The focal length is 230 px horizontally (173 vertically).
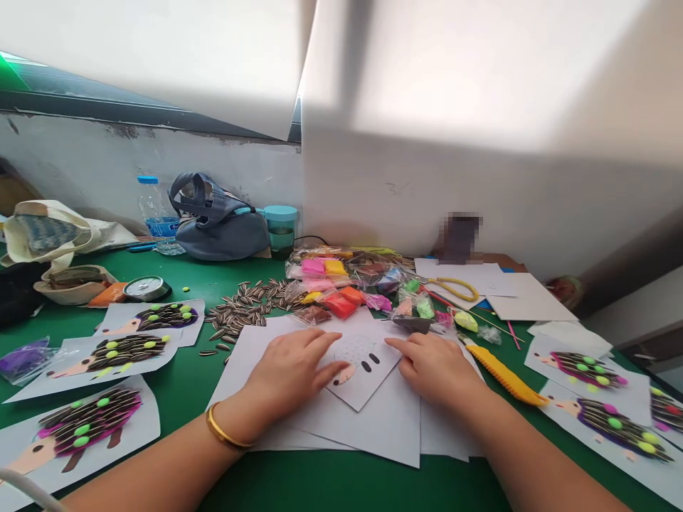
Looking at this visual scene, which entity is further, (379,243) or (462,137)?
(379,243)

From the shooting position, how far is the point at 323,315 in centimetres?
41.1

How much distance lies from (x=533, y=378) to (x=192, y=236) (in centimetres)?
73.6

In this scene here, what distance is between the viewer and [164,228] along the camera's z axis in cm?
52.1

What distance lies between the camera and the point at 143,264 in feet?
1.738

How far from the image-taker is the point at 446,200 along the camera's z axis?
526 mm

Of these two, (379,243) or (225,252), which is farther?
(379,243)

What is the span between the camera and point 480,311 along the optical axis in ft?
1.590

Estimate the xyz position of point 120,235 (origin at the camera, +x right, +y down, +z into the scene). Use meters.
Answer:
(-0.540, -0.065, 0.564)

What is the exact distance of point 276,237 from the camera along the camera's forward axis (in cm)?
54.7

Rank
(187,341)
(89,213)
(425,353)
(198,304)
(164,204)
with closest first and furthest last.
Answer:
(425,353), (187,341), (198,304), (164,204), (89,213)

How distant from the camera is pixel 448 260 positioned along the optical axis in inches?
23.69

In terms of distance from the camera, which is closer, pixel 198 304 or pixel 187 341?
pixel 187 341

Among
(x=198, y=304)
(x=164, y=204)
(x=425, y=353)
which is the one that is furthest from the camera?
(x=164, y=204)

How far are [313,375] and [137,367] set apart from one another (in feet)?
0.819

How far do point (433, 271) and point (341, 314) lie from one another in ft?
0.972

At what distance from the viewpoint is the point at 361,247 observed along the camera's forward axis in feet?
2.111

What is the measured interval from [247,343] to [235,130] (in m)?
0.510

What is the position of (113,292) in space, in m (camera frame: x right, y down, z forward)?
(-0.416, 0.090, 0.418)

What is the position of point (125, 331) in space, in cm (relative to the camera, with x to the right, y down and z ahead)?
(-34.9, 16.3, 36.9)

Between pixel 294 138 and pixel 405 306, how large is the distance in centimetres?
48.9

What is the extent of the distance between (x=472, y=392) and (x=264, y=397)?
22.6 cm

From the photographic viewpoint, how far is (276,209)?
50.2cm
